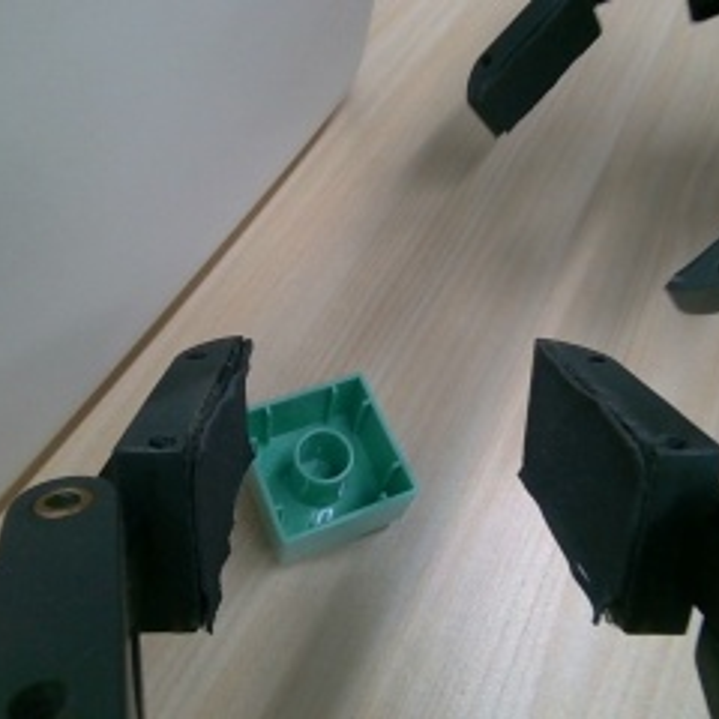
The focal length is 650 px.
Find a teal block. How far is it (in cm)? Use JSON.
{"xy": [328, 477], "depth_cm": 15.1}
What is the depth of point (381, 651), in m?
0.144
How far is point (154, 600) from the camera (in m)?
0.079
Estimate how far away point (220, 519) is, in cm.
8.7
